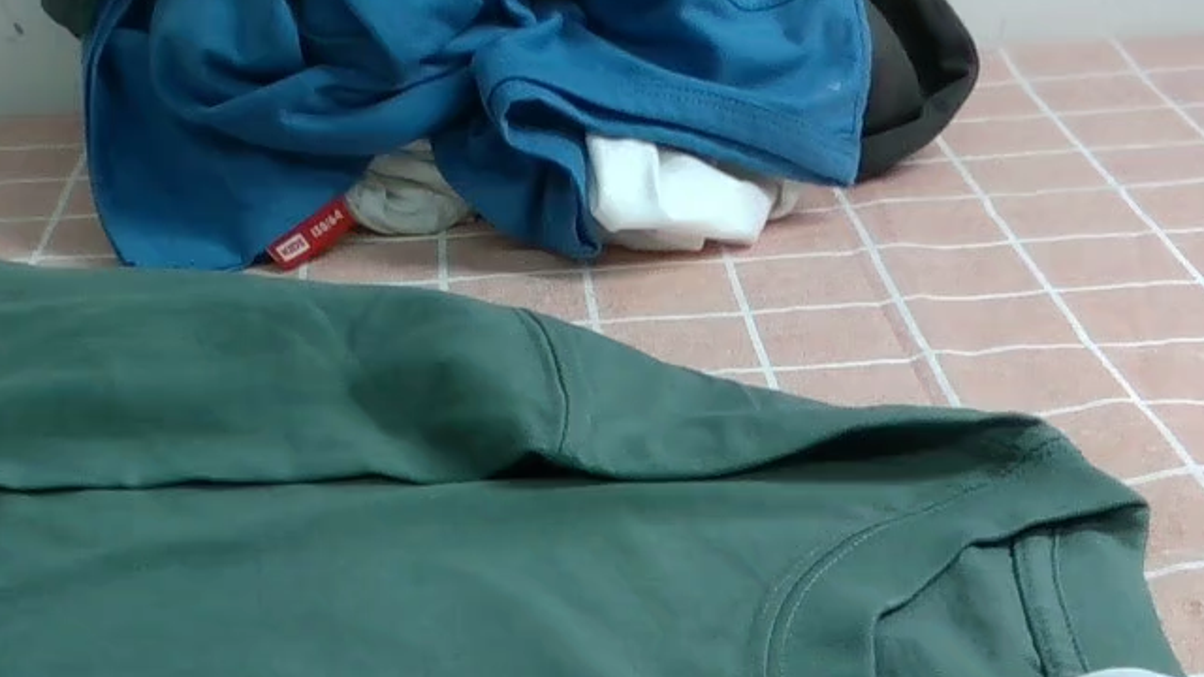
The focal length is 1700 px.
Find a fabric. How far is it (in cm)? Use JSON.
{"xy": [518, 12], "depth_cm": 55.4}
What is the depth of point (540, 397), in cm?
44.4
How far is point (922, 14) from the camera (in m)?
0.610
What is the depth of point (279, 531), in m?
0.443
